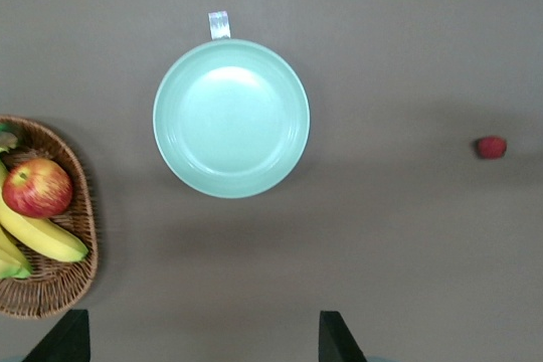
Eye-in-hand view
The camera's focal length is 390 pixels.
Operator: If this photo were printed as a transparency, would the red apple at (38, 187) appear on the left or right when viewed face-down?
Robot: right
Operator: If someone wants the gripper to back off from the red apple at (38, 187), which way, right or left, should they move it in the camera's view?
Robot: right
